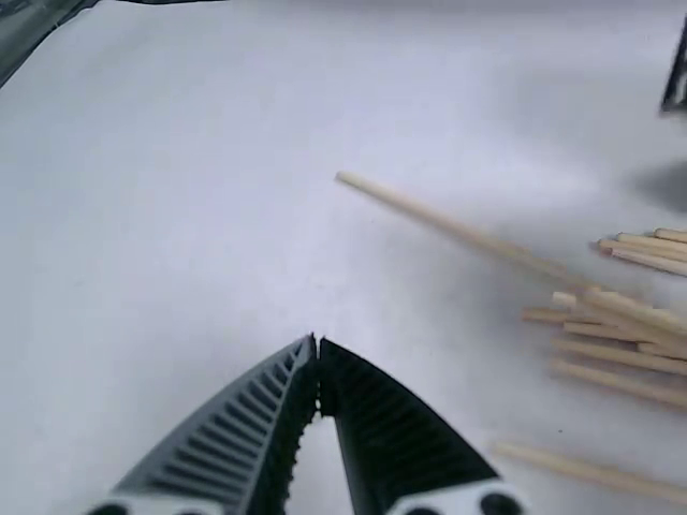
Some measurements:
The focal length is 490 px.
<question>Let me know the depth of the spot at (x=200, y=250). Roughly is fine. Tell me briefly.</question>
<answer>Somewhere near 252 mm.</answer>
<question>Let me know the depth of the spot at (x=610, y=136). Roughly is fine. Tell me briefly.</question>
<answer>Somewhere near 249 mm.</answer>
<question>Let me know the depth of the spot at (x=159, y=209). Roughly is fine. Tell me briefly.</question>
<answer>Somewhere near 274 mm.</answer>
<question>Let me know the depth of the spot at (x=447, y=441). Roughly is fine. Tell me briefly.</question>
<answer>Somewhere near 94 mm.</answer>
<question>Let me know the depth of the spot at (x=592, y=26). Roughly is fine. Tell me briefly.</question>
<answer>Somewhere near 302 mm.</answer>
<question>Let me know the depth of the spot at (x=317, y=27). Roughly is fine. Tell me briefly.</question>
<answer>Somewhere near 362 mm.</answer>
